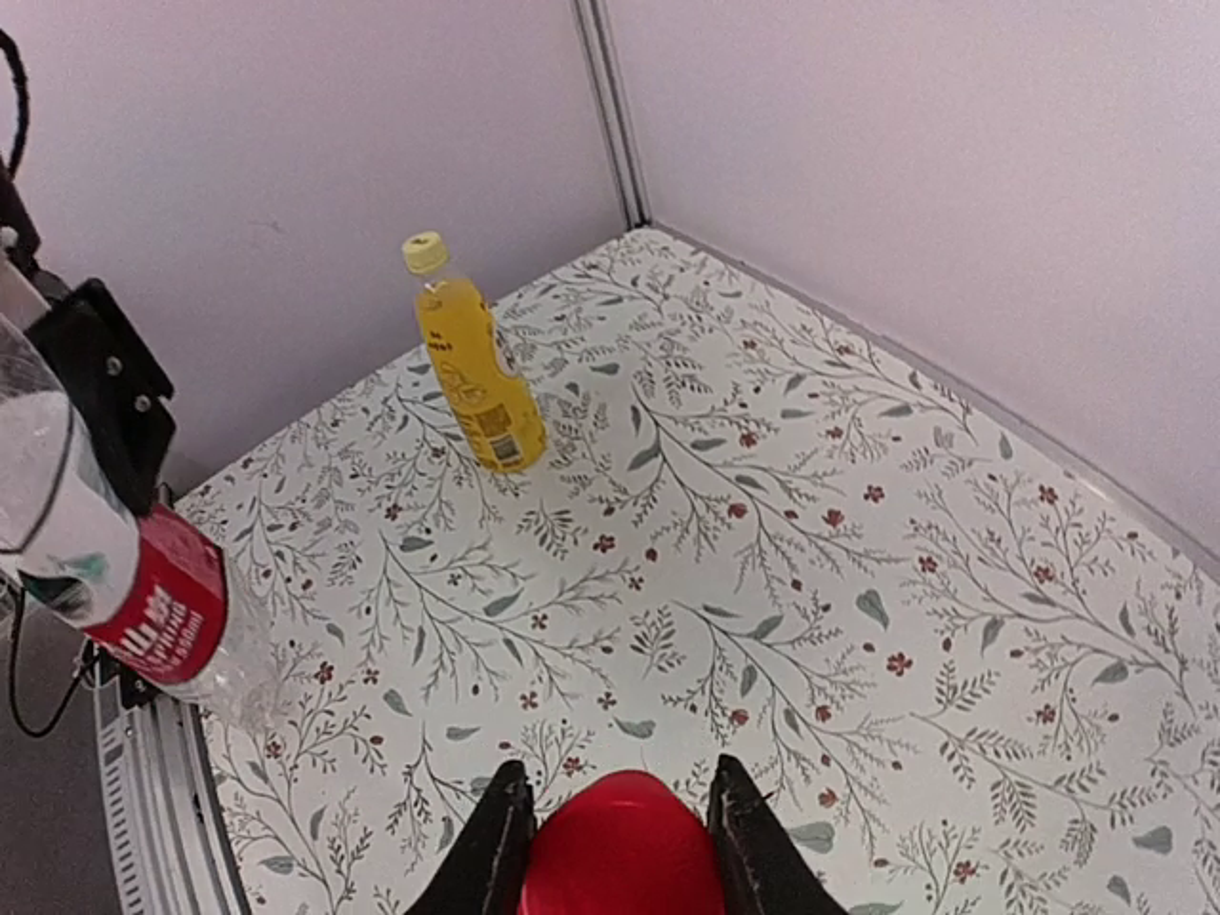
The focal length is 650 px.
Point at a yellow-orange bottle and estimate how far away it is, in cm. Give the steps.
Pixel: (477, 366)
Opposite edges: (433, 370), (496, 338)
Size in pixels = √((496 - 433)² + (370 - 338)²) = 71 px
Physical size ≈ 5.6 cm
Depth = focal length × physical size / size in pixels = 650 × 5.6 / 71 = 51.3 cm
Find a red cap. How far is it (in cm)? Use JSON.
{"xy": [624, 854], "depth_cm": 8.2}
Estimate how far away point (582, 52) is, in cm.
70.5
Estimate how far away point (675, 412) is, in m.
0.581
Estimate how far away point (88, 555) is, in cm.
14.4
